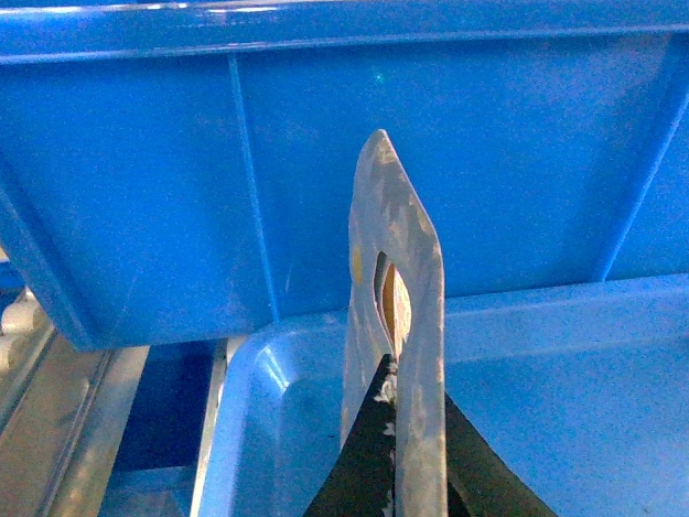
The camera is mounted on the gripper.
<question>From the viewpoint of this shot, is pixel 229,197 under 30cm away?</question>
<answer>yep</answer>
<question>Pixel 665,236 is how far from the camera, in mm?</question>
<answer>around 238mm</answer>
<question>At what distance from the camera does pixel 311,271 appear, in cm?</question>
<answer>around 22.6cm</answer>
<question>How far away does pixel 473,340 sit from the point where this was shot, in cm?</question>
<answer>around 24.1cm</answer>
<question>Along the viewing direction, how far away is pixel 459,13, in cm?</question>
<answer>around 15.4cm</answer>
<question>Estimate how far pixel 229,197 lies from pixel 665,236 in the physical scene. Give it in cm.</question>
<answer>around 23.2cm</answer>
